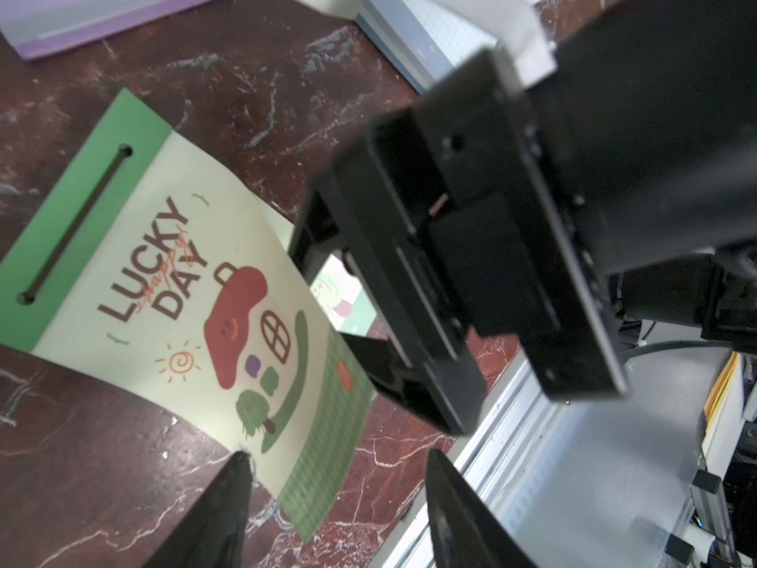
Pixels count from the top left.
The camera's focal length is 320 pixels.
- tool tip to the green header strip seen at 7,322, in tool frame
Use cm. A rough figure will do.
- Left 12 cm / up 2 cm / forward 4 cm.
